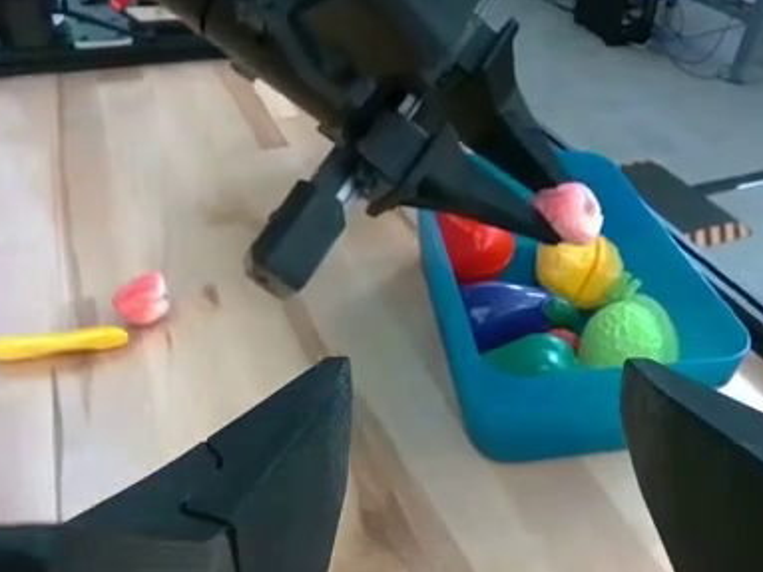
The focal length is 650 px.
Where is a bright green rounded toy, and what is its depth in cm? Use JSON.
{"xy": [630, 333], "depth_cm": 31.3}
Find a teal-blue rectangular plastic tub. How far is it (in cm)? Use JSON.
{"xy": [536, 417], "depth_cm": 27.7}
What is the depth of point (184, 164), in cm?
48.4
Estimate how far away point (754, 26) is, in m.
2.91
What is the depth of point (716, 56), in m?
3.27
